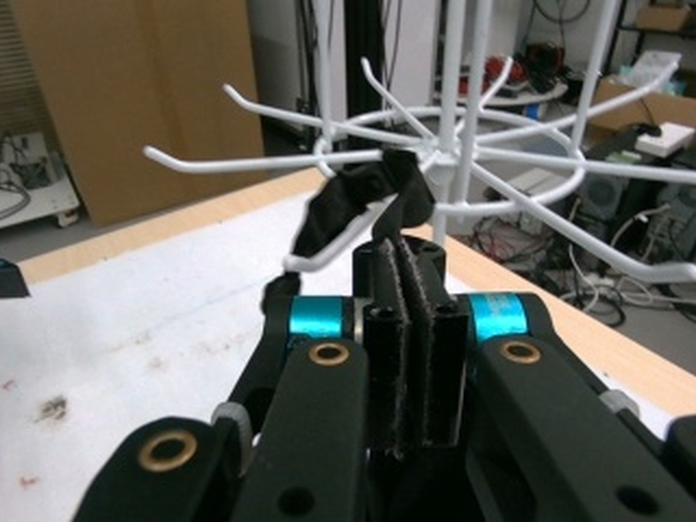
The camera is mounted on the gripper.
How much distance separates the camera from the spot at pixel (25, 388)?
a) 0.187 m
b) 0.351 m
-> b)
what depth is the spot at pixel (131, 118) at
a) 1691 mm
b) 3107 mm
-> a)
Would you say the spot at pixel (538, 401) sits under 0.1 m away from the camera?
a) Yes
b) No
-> a)
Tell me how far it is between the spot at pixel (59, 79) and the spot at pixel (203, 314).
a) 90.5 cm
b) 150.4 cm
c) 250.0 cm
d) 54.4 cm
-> b)
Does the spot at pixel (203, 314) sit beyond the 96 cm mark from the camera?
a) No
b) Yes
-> a)
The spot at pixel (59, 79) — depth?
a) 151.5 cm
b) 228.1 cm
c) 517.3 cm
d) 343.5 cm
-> a)
